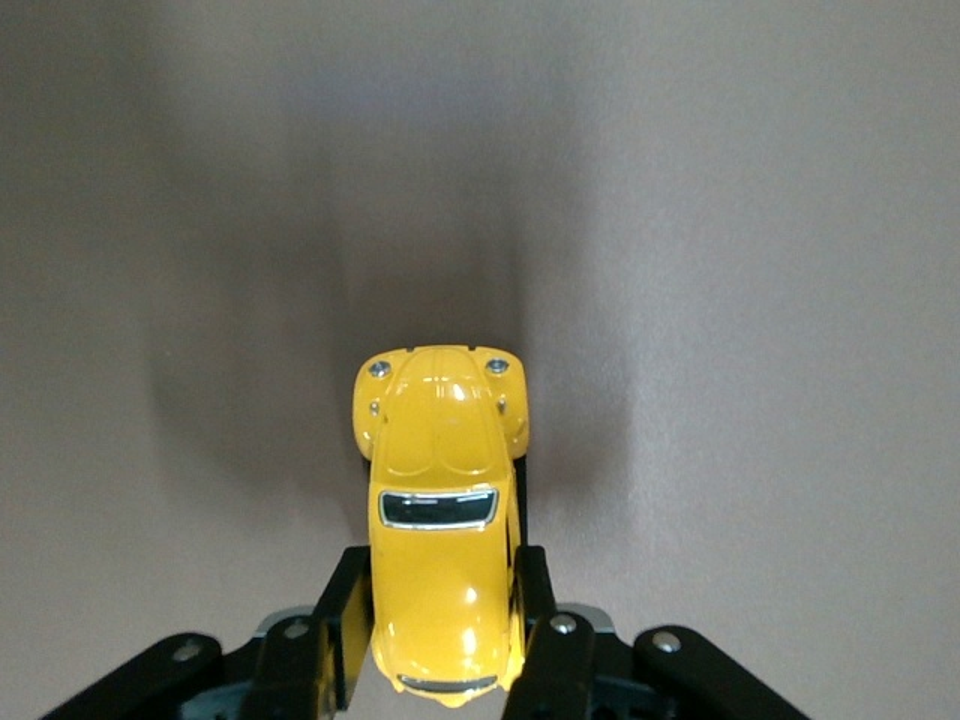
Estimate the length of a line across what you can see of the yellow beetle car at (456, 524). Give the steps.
Actual span ≈ 3.8 cm
Edges: (369, 529), (520, 522)
Apparent span = √((520 - 369)² + (529 - 522)²) = 151 px
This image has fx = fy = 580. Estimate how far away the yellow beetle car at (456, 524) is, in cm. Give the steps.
Depth = focal length × actual span / apparent span = 580 × 3.8 / 151 = 14.6 cm
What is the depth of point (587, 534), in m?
0.172
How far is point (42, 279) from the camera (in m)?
0.166
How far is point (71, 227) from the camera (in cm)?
16.3
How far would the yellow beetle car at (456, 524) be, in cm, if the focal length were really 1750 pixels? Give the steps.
Depth = focal length × actual span / apparent span = 1750 × 3.8 / 151 = 44.0 cm
